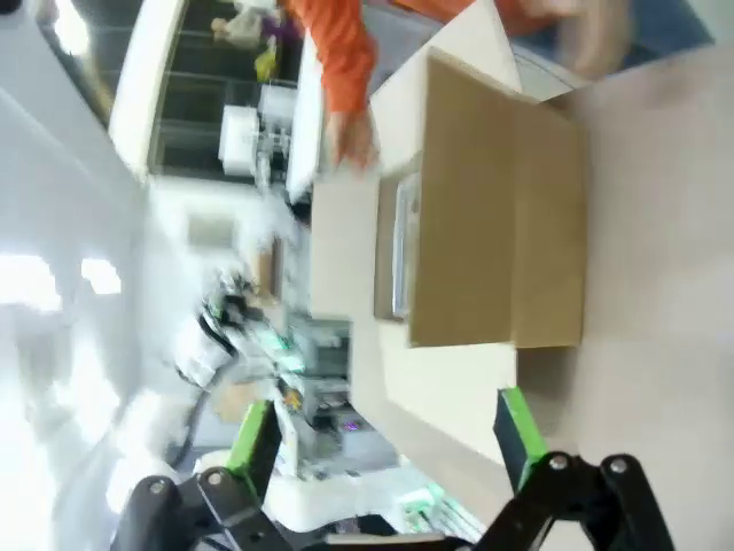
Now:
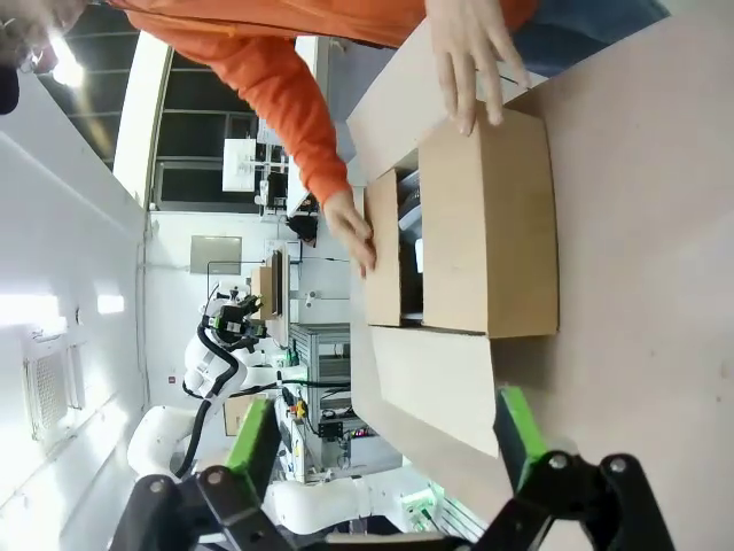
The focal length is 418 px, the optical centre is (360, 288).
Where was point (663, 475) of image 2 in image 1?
[675, 494]
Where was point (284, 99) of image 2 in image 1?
moved
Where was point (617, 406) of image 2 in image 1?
[633, 422]
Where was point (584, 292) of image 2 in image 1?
[606, 303]
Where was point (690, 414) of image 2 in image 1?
[708, 436]
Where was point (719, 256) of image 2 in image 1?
out of view
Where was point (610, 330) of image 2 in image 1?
[632, 344]
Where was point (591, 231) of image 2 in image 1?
[618, 241]
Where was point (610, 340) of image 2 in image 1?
[631, 354]
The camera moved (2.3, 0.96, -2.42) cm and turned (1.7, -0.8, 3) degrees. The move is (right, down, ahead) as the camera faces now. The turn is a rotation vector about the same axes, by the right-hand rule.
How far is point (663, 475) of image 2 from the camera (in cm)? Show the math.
In image 1: (675, 494)
Lens distortion: too large to triangulate
Estimated depth ≈ 28.3 cm
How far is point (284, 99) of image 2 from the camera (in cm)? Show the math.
In image 1: it moved, so can't triangulate
Estimated depth ≈ 64.3 cm
